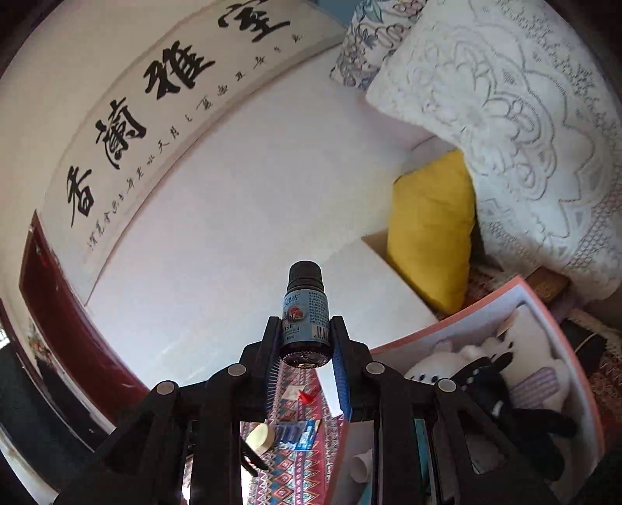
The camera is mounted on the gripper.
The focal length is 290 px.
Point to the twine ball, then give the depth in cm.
I can't see the twine ball here.
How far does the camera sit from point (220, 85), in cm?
~72.2 centimetres
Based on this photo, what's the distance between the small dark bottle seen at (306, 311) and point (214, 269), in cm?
~83.0 centimetres
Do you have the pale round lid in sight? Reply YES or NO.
YES
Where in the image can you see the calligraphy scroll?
(155, 117)
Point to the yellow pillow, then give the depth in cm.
(431, 229), 58.8 centimetres
